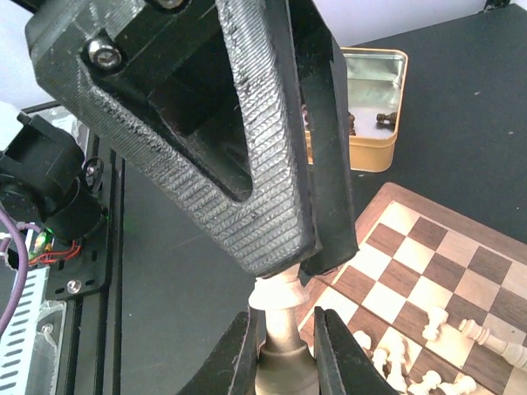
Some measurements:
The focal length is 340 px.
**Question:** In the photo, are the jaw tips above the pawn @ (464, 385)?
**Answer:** Yes.

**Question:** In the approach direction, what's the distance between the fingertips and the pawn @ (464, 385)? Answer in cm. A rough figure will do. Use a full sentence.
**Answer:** In the pointing direction, the distance still to close between the jaws and the pawn @ (464, 385) is 11 cm.

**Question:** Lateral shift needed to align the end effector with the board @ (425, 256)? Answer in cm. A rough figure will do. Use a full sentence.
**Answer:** Centering the tool tip on the board @ (425, 256) calls for a sideways translation of 14 cm right.

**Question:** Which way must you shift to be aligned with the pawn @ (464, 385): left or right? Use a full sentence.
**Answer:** Horizontally, the pawn @ (464, 385) is offset from the gripper to the right.

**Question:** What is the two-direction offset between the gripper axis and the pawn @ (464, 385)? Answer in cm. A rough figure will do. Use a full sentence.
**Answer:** To line the gripper up with the pawn @ (464, 385) in its own frame, it should move 14 cm right and 16 cm down.

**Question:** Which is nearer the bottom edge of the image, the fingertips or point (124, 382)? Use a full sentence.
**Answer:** Point (124, 382) is closer to the bottom edge than the fingertips.

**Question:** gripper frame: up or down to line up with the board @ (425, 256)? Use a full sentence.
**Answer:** In the gripper's own frame, the vertical direction toward the board @ (425, 256) is down.

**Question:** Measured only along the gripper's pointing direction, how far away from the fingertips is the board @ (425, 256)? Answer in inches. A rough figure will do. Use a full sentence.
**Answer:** Measured along the approach axis, the fingertips are short of the board @ (425, 256) by 8 in.

